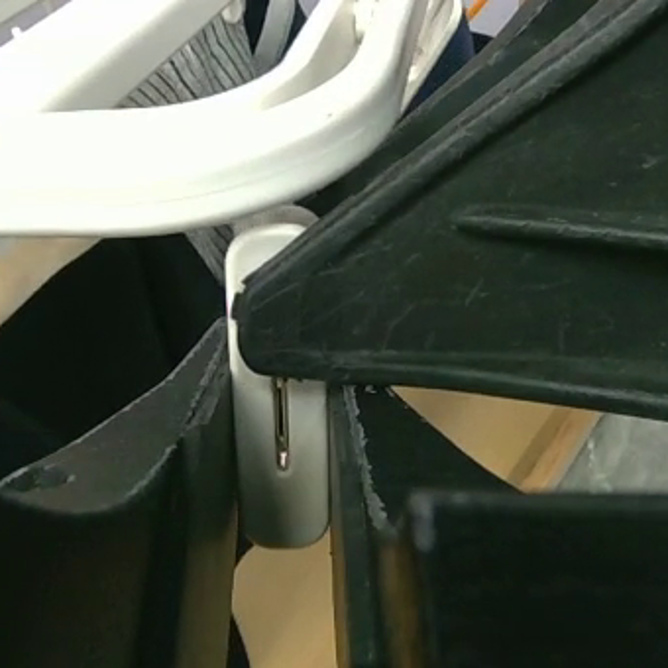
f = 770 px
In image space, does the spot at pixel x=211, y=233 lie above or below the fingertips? above
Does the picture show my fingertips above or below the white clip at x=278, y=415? above
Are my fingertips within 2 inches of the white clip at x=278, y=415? yes
